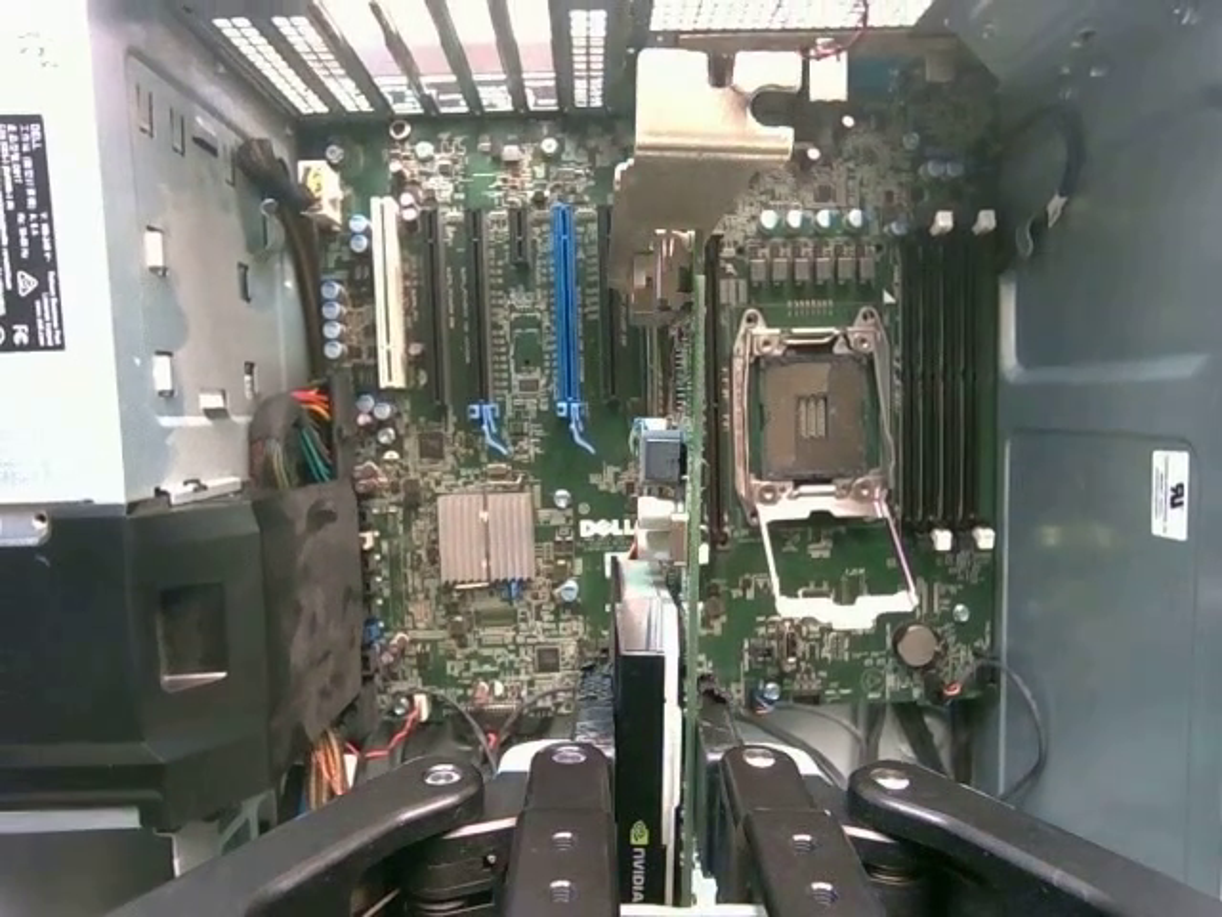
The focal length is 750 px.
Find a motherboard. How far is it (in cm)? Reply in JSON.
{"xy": [516, 402], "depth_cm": 35.7}
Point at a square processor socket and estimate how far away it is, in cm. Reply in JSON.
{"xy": [812, 392], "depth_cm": 35.8}
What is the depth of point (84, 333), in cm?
21.0
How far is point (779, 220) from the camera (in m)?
0.352
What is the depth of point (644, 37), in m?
0.313
